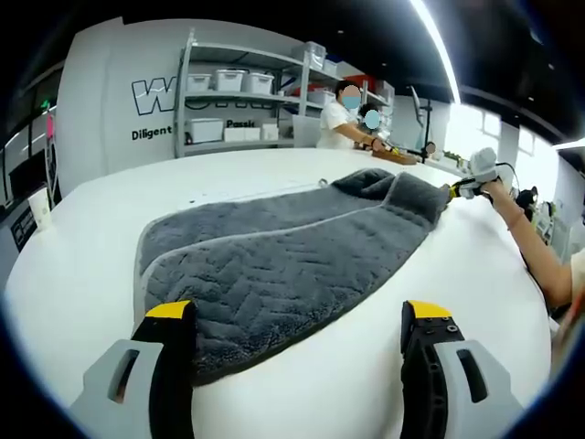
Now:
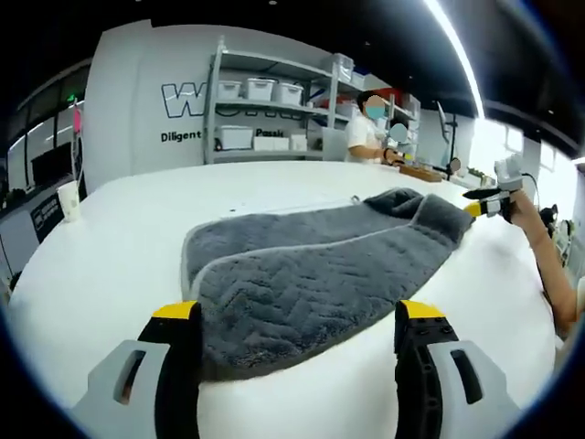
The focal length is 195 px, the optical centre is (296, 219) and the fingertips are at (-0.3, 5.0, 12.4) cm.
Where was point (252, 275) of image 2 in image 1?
[199, 269]
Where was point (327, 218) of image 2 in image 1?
[291, 202]
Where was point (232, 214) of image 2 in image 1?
[191, 205]
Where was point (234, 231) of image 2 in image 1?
[190, 223]
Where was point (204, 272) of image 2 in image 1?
[152, 267]
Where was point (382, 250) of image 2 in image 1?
[350, 233]
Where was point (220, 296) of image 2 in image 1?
[167, 294]
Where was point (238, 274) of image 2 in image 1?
[186, 268]
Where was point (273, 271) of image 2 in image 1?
[222, 263]
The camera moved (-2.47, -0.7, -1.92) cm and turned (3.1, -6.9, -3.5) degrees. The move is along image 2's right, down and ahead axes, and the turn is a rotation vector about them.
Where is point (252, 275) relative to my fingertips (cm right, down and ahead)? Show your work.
In image 1: (199, 269)
Lens distortion: too large to triangulate
Estimated depth ≈ 16.5 cm
Right of the camera ≈ -3.9 cm
Down from the camera ≈ 5.0 cm
From the fingertips = (right, down, depth) − fingertips = (-3.9, 5.0, 16.5) − (-0.3, 5.0, 12.4) = (-3.6, 0.0, 4.1) cm
Between the fingers? no
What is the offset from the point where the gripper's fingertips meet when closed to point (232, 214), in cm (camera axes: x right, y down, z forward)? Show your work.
In image 1: (191, 205)
Lens distortion: too large to triangulate
Estimated depth ≈ 32.4 cm
Right of the camera ≈ -11.0 cm
Down from the camera ≈ -0.8 cm
From the fingertips = (right, down, depth) − fingertips = (-11.0, -0.8, 32.4) − (-0.3, 5.0, 12.4) = (-10.7, -5.8, 20.0) cm
Between the fingers? no
